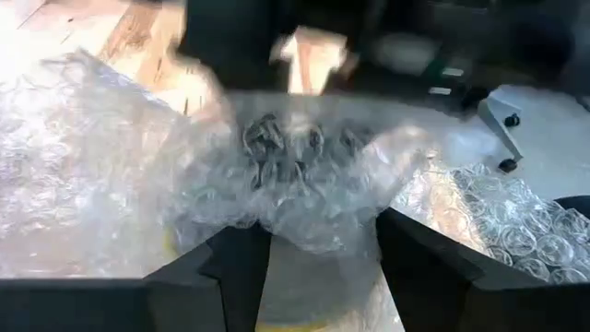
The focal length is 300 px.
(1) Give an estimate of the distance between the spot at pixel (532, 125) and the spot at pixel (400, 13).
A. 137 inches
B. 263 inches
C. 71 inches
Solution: C
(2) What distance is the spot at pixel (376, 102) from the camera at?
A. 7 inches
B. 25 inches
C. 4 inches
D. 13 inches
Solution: C
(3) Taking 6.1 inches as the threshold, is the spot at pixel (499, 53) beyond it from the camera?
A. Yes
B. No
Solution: B
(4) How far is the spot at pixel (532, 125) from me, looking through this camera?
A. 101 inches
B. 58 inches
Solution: B
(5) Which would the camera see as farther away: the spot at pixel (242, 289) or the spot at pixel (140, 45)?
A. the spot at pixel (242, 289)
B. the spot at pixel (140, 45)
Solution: B
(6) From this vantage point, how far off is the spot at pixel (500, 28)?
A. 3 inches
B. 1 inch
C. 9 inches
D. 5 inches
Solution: A
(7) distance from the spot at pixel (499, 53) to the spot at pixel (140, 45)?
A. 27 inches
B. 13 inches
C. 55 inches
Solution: B
